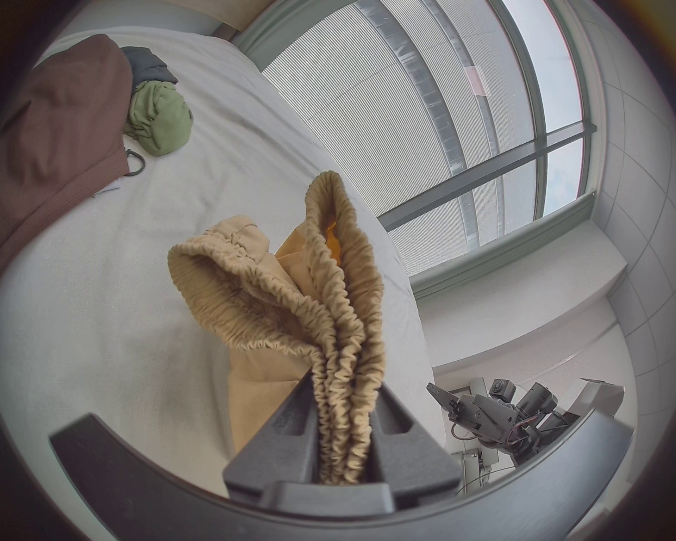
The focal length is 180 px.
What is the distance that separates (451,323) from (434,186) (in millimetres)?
1375

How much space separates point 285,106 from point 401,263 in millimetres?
1275

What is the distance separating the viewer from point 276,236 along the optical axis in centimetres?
29.6

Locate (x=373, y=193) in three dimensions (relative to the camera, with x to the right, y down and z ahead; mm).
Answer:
(272, -594, 1328)

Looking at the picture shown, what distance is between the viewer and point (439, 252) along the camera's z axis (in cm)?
163.4

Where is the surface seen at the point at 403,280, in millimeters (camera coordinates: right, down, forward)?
(431, 65, 1158)

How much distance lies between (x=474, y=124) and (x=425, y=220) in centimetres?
83.7

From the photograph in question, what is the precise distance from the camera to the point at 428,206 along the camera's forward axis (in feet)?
4.178

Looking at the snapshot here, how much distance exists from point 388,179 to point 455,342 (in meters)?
1.691

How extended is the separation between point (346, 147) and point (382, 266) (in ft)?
2.738

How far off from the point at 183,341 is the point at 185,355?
0.013 meters

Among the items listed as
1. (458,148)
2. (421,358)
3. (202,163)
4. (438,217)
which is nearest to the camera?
(202,163)

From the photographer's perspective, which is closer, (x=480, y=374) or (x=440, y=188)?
(x=440, y=188)

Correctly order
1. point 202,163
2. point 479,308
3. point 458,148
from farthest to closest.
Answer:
point 479,308
point 458,148
point 202,163

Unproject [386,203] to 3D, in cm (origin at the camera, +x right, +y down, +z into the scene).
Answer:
(38.8, -54.9, 139.7)

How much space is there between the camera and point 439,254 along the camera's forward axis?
165.4 cm

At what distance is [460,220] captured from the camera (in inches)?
53.99

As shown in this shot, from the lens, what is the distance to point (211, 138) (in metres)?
0.229

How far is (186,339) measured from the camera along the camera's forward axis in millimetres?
131

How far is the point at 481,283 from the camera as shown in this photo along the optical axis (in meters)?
1.684

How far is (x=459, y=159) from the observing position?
1.083 m

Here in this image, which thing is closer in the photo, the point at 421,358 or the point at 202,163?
the point at 202,163

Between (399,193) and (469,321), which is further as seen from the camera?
(469,321)
